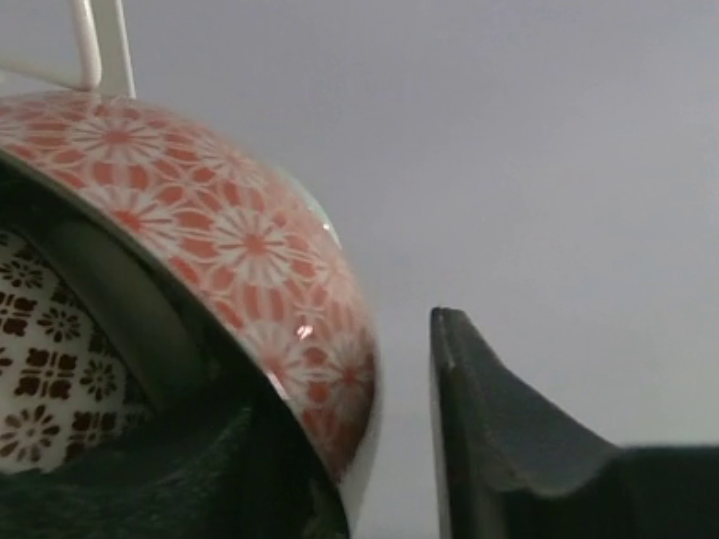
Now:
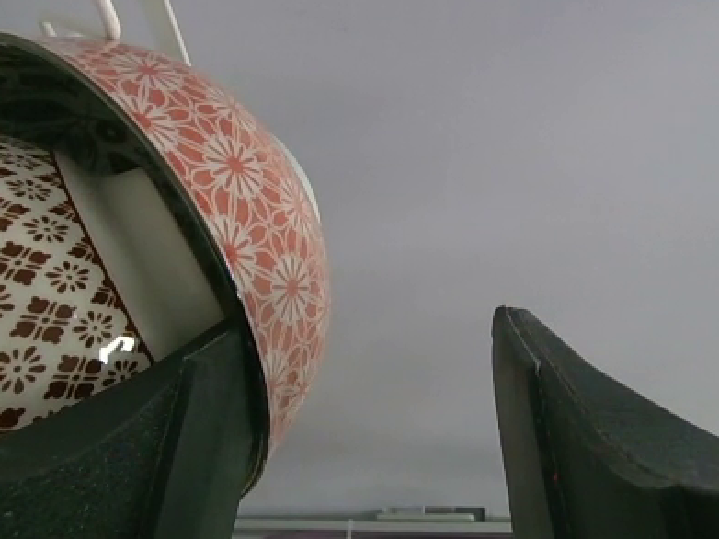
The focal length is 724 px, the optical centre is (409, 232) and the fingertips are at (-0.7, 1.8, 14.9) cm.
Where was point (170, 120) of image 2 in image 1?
[163, 207]
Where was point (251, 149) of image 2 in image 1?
[267, 214]
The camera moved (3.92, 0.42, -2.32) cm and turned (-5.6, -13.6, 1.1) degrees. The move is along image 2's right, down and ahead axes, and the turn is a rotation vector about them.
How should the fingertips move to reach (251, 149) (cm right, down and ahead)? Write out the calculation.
Same point in image 1: (267, 214)
Lens distortion: small
With the camera's turn undone = (267, 214) rotated by (5.6, 13.6, -1.1) degrees = (439, 144)
Parallax in x = 439 - 251 = 188 px
Pixels from centre = 439 - 409 = 30 px
Depth = (focal length × move right - pixels from centre × move ahead) / parallax = (724 × 3.92 - 30 × (-2.32)) / 188 = (2838.08 - (-69.6)) / 188 = 2907.68 / 188 = 15.5 cm
Right of the camera = (x - centre x) × depth / focal length = (251 - 409) × 15.5 / 724 = -3.4 cm
Down from the camera = (y - centre y) × depth / focal length = (149 - 232) × 15.5 / 724 = -1.8 cm
Offset = (right, down, depth) - fingertips = (-3.4, -1.8, 15.5) - (-0.7, 1.8, 14.9) = (-2.7, -3.6, 0.6) cm
Between the fingers? no
